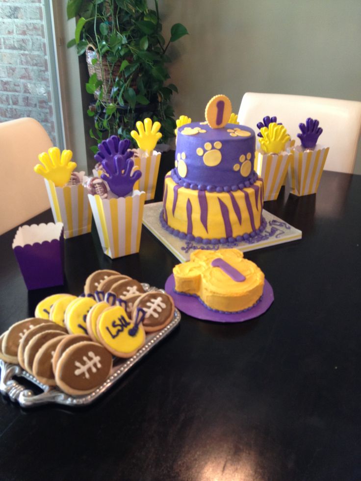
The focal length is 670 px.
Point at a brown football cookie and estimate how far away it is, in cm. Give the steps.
Position in the image: (83, 368)
Endpoints: (58, 386), (107, 350)
Size in pixels = √((107 − 58)² + (386 − 350)²) = 61 px
Real size ≈ 8.7 cm
Distance = focal length × real size ÷ size in pixels = 670 × 8.7 ÷ 61 = 95.6 cm
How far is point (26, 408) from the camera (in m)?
0.96
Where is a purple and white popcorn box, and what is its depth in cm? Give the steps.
Position in the image: (40, 254)
Endpoints: (38, 224), (43, 287)
Size in pixels = √((43 − 38)² + (287 − 224)²) = 63 px
Real size ≈ 11.2 cm
Distance = focal length × real size ÷ size in pixels = 670 × 11.2 ÷ 63 = 119.1 cm
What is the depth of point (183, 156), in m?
1.36
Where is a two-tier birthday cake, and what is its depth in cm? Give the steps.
Position in the image: (214, 180)
Endpoints: (213, 243), (217, 95)
Size in pixels = √((217 − 213)² + (243 − 95)²) = 148 px
Real size ≈ 30.0 cm
Distance = focal length × real size ÷ size in pixels = 670 × 30.0 ÷ 148 = 135.8 cm
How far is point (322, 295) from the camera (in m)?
1.20
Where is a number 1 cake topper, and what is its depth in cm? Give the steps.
Position in the image: (218, 111)
Endpoints: (214, 128), (222, 95)
Size in pixels = √((222 − 214)² + (128 − 95)²) = 34 px
Real size ≈ 6.8 cm
Distance = focal length × real size ÷ size in pixels = 670 × 6.8 ÷ 34 = 134.0 cm
